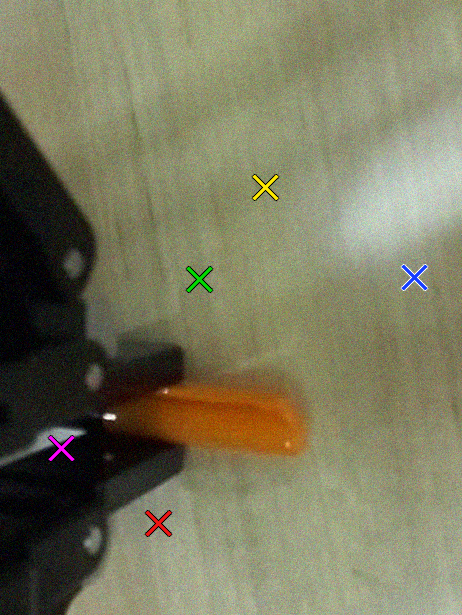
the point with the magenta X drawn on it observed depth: 0.158 m.
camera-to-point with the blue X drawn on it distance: 0.150 m.
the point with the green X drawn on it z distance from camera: 0.165 m.
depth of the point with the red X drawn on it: 0.170 m.
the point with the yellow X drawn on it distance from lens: 0.160 m.
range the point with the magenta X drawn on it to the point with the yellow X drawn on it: 0.067 m.
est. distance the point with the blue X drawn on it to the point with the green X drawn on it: 0.044 m.
